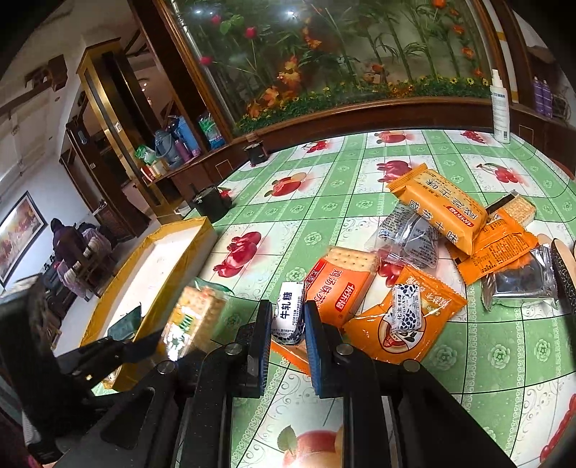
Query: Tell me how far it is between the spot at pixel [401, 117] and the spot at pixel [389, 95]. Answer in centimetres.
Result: I'd say 14 cm.
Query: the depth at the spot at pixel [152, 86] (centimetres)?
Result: Somewhere near 147 cm.
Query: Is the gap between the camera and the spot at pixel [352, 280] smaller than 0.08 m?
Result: nope
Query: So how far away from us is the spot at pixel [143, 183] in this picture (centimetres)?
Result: The spot at pixel [143, 183] sits about 189 cm away.
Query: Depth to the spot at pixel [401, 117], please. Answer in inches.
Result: Depth: 35 in.
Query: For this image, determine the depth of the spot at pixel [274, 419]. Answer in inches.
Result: The spot at pixel [274, 419] sits about 5 in away.
